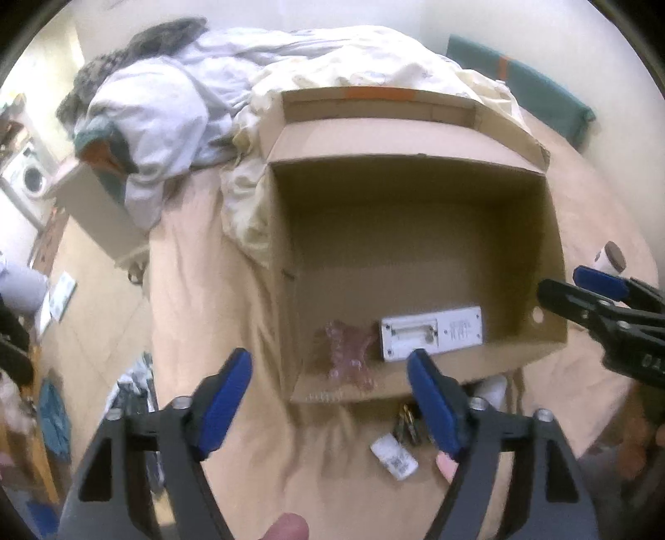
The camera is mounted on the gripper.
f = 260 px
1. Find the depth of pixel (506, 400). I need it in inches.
8.8 inches
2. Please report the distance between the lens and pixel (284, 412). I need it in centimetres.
23.2 centimetres
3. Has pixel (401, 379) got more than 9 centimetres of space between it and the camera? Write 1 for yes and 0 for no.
1
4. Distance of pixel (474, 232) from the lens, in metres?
0.279 metres
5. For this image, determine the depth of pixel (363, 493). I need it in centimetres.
18.8 centimetres
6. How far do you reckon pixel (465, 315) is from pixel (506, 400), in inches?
4.8 inches
